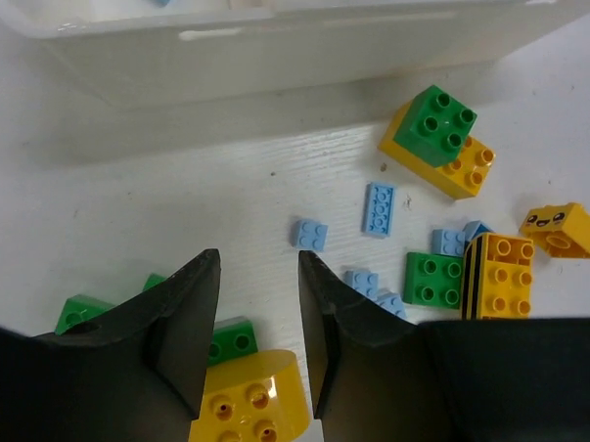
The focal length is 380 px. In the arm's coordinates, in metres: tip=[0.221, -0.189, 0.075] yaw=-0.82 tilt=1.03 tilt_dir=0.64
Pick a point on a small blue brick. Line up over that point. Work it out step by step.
Small blue brick: pixel (309, 234)
Where the gripper would land: (246, 260)
Offset right in the image ≈ 0.036 m
Offset up in the image ≈ 0.015 m
Image right, in the arm's axes = (cos(yaw), sin(yaw)) = (cos(-0.82), sin(-0.82)) = (0.682, -0.731)
Image up, in the arm's axes = (-sin(yaw), cos(yaw)) = (0.731, 0.682)
Move = offset right * image right + offset up * image up = 0.036 * (0.682, -0.731) + 0.015 * (0.731, 0.682) = (0.036, -0.016) m
Goal = tip + move = (0.221, -0.189) + (0.036, -0.016) = (0.257, -0.205) m
Distance to move = sqrt(0.036^2 + (-0.016)^2) = 0.039 m
Lined up before moving (within 0.02 m)? 0.039 >= 0.02, so no
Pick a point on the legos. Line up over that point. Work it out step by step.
Legos: pixel (438, 123)
Where the gripper would land: (246, 260)
Offset right in the image ≈ 0.097 m
Offset up in the image ≈ 0.071 m
Image right, in the arm's axes = (cos(yaw), sin(yaw)) = (cos(-0.82), sin(-0.82)) = (0.682, -0.731)
Image up, in the arm's axes = (-sin(yaw), cos(yaw)) = (0.731, 0.682)
Move = offset right * image right + offset up * image up = 0.097 * (0.682, -0.731) + 0.071 * (0.731, 0.682) = (0.118, -0.022) m
Goal = tip + move = (0.221, -0.189) + (0.118, -0.022) = (0.339, -0.211) m
Distance to move = sqrt(0.118^2 + (-0.022)^2) = 0.120 m
Lined up before moving (within 0.02 m)? 0.120 >= 0.02, so no
